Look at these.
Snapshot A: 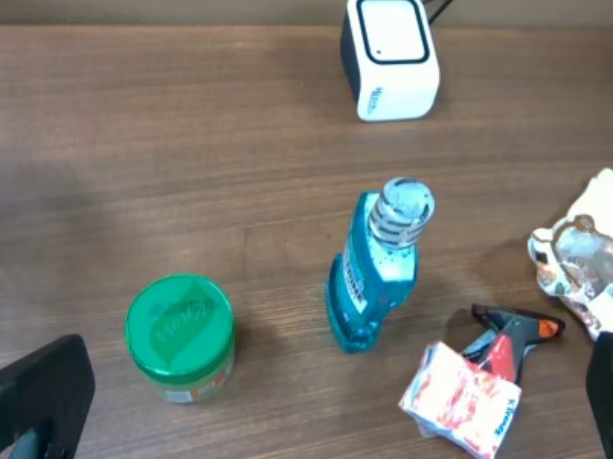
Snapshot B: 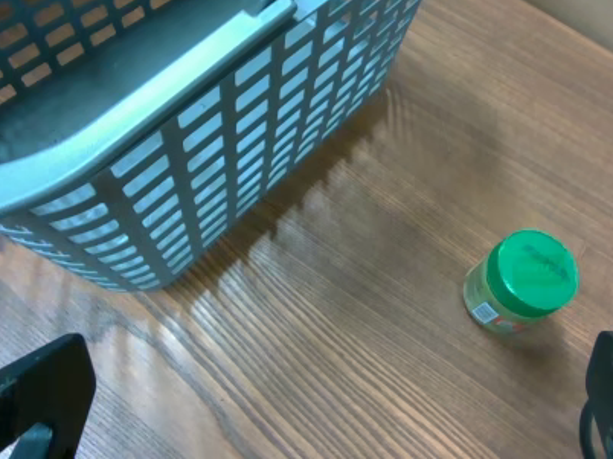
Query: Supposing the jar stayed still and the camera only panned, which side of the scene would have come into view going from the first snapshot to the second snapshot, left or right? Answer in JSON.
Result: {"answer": "left"}
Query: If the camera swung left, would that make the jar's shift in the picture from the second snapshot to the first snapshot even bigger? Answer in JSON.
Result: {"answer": "no"}
